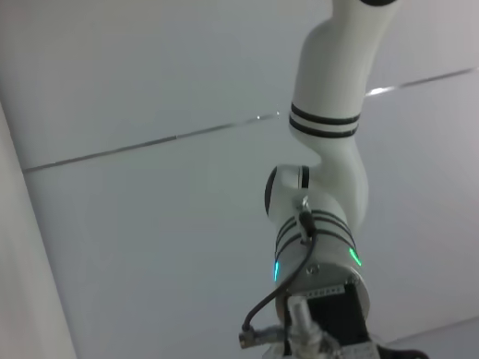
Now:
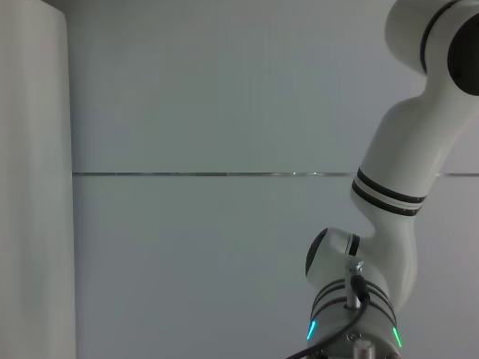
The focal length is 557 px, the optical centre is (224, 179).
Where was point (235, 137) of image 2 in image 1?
[178, 98]
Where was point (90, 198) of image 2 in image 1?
[49, 191]
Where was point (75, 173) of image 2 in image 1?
[26, 170]
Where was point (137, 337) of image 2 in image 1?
[129, 313]
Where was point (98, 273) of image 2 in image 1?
[76, 262]
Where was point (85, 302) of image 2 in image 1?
[70, 292]
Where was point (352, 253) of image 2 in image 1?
[304, 185]
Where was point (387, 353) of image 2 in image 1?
[347, 276]
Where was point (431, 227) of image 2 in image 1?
[388, 141]
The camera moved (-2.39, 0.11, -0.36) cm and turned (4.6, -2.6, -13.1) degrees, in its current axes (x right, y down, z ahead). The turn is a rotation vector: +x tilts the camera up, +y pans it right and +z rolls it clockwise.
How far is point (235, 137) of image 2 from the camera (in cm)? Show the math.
Match in image 1: (178, 98)
Lens distortion: small
Without the rotation = (178, 98) rotated by (-4.6, 2.6, 13.1) degrees = (218, 138)
Disparity in x = 218 − 235 = -17 px
Pixels from centre = 218 − 224 = -6 px
Depth = (focal length × move right − pixels from centre × move ahead) ÷ disparity = (557 × (-2.39) − (-6) × (-0.36)) ÷ (-17) = (-1331.23 − 2.16) ÷ (-17) = -1333.39 ÷ (-17) = 78.4 cm
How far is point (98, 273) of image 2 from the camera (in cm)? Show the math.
Match in image 1: (76, 262)
Lens distortion: small
Without the rotation = (76, 262) rotated by (-4.6, 2.6, 13.1) degrees = (81, 274)
Disparity in x = 81 − 98 = -17 px
Pixels from centre = 81 − 224 = -143 px
Depth = (focal length × move right − pixels from centre × move ahead) ÷ disparity = (557 × (-2.39) − (-143) × (-0.36)) ÷ (-17) = (-1331.23 − 51.48) ÷ (-17) = -1382.71 ÷ (-17) = 81.3 cm
